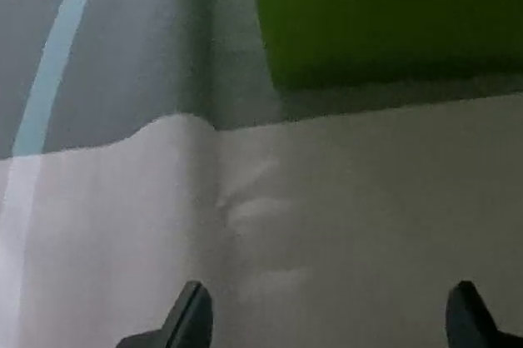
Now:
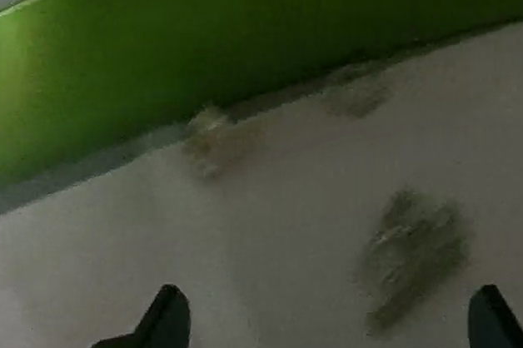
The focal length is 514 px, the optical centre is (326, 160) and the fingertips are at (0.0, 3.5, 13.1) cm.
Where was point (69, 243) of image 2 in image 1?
[447, 162]
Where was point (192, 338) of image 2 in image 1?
out of view
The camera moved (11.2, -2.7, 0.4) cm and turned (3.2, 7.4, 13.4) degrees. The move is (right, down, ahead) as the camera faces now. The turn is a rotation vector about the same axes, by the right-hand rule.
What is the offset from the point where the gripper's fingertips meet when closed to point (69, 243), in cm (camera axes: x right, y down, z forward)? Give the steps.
In image 1: (447, 162)
Lens distortion: too large to triangulate
Estimated depth ≈ 16.0 cm
Right of the camera ≈ -8.9 cm
Down from the camera ≈ 2.9 cm
From the fingertips = (right, down, depth) − fingertips = (-8.9, 2.9, 16.0) − (0.0, 3.5, 13.1) = (-8.9, -0.6, 2.9) cm
Between the fingers? no
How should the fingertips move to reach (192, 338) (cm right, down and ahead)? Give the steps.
In image 1: out of view, so can't triangulate
Estimated depth ≈ 14.1 cm
Right of the camera ≈ -3.9 cm
Down from the camera ≈ 5.2 cm
From the fingertips = (right, down, depth) − fingertips = (-3.9, 5.2, 14.1) − (0.0, 3.5, 13.1) = (-3.9, 1.7, 1.0) cm
Between the fingers? no
